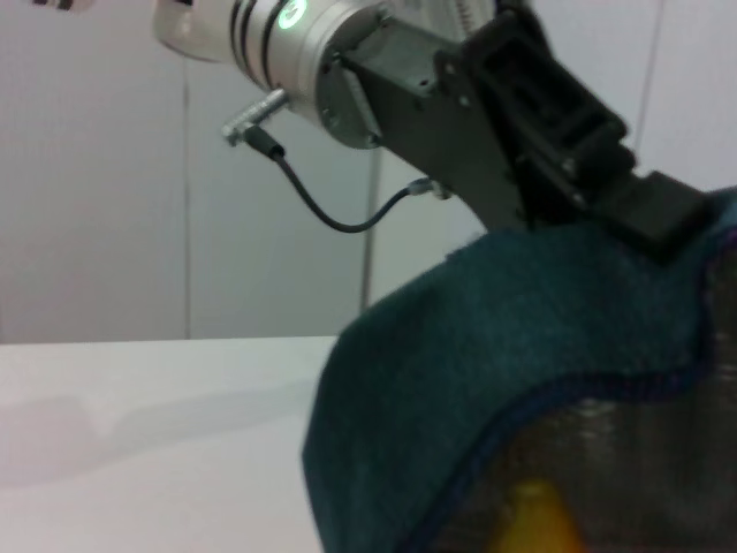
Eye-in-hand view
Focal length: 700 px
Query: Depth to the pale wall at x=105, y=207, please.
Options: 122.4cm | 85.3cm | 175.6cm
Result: 122.4cm
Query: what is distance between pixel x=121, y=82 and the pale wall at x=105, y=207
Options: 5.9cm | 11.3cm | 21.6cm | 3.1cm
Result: 21.6cm
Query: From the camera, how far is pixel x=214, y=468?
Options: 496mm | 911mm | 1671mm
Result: 496mm
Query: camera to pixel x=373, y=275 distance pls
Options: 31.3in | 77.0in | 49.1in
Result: 49.1in
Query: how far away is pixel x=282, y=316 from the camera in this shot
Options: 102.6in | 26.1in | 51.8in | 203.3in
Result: 51.8in
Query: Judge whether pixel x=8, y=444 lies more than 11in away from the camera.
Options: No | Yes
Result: Yes
